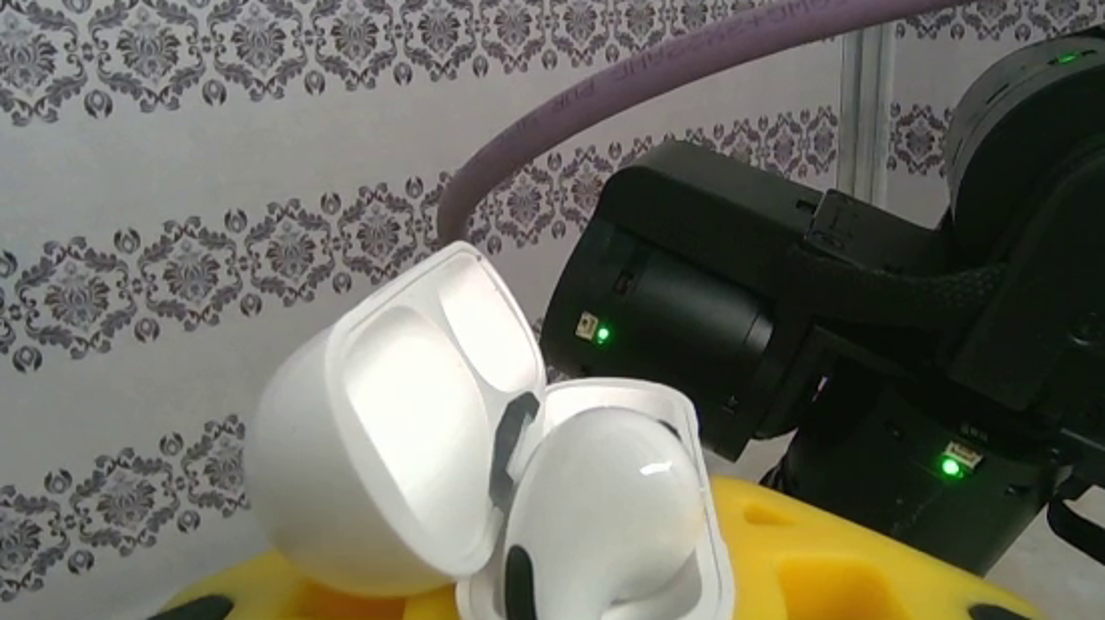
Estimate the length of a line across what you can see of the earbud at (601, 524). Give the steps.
Physical size ≈ 1.4 cm
Opposite edges: (514, 502), (693, 547)
Size in pixels = sqrt((693 - 514)^2 + (547 - 502)^2) = 185 px
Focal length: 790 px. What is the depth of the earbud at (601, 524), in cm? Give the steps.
Depth = focal length * physical size / size in pixels = 790 * 1.4 / 185 = 6.0 cm
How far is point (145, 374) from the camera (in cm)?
47.1
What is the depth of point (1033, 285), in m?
0.14
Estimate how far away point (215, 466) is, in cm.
50.6
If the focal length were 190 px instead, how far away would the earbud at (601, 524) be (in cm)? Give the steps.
Depth = focal length * physical size / size in pixels = 190 * 1.4 / 185 = 1.4 cm
